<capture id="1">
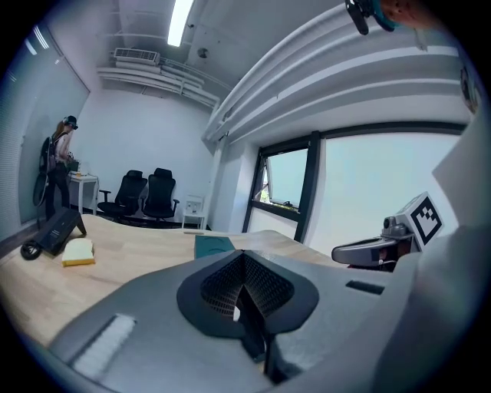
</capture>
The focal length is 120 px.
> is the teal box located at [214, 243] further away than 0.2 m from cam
yes
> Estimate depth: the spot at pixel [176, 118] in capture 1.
Estimated at 1.95 m.
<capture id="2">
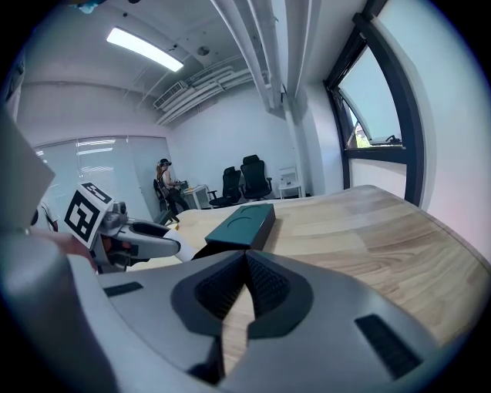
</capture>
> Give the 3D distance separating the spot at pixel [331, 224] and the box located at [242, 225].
About 0.29 m apart.
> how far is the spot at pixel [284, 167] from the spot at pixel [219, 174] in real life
Around 1.54 m, point to point.
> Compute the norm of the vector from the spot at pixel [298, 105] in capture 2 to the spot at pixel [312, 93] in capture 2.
Just about 0.65 m.
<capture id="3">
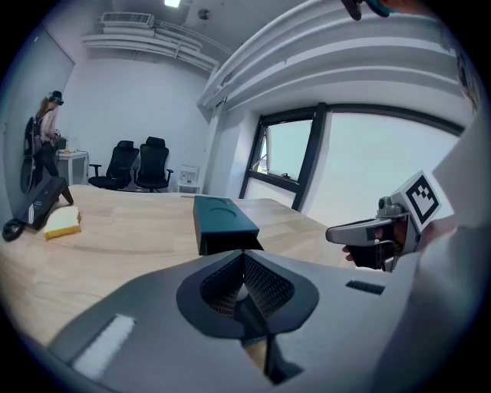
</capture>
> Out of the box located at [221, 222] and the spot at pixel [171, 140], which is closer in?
The box located at [221, 222], by the look of it.
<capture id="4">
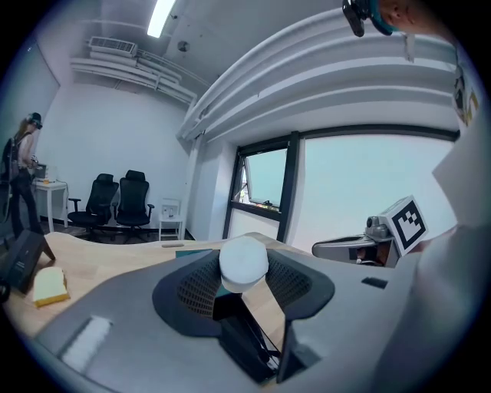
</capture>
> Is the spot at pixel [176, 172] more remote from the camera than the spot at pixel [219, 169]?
yes
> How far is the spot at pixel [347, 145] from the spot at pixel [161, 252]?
Best guess: 1.53 m.
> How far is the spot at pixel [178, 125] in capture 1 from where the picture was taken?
2.00 m, roughly.
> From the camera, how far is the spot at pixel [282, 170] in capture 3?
It's 1.65 m away.
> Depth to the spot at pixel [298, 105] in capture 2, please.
1.52 m, roughly.
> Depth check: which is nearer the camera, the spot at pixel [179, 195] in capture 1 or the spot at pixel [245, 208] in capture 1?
I'd say the spot at pixel [245, 208] in capture 1.
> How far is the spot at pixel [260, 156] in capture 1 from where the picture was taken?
1.79 m, roughly.
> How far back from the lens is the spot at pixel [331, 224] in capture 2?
0.32 m, roughly.
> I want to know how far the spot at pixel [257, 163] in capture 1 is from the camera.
The depth is 1.81 m.
